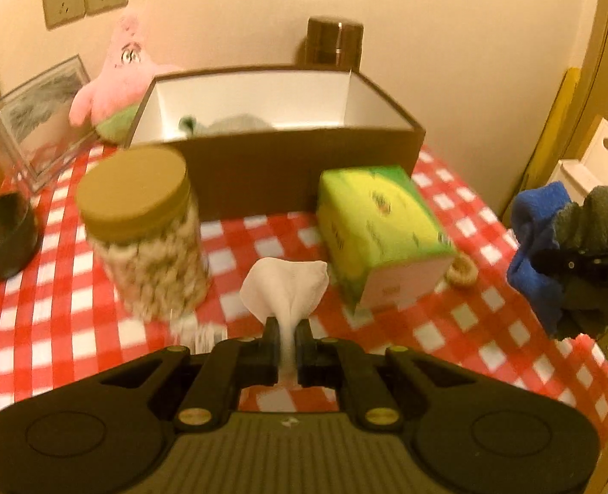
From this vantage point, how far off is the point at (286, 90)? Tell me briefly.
Maybe 507 mm.
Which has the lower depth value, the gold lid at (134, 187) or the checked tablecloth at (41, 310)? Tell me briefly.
Pretty sure it's the gold lid.
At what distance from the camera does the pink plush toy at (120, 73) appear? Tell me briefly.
That's 406 mm.
